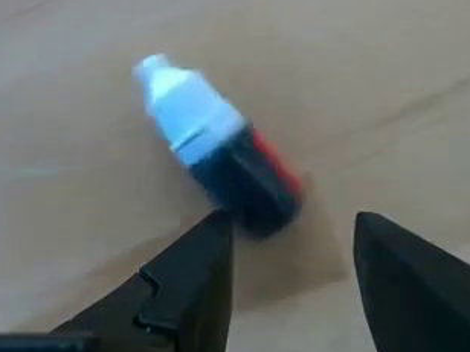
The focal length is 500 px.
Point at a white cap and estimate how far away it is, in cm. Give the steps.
Position in the image: (197, 121)
Edge pixels: (155, 121), (207, 84)
Apparent span = sqrt((207 - 155)**2 + (121 - 84)**2) = 64 px
Actual span ~ 1.5 cm
Depth = focal length * actual span / apparent span = 500 * 1.5 / 64 = 11.7 cm
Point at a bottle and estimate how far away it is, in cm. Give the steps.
Position in the image: (231, 160)
Edge pixels: (140, 61), (286, 223)
Apparent span = sqrt((286 - 140)**2 + (223 - 61)**2) = 218 px
Actual span ~ 5.4 cm
Depth = focal length * actual span / apparent span = 500 * 5.4 / 218 = 12.4 cm
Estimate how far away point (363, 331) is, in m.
0.146
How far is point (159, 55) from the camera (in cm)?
12.4
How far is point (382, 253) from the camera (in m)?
0.089
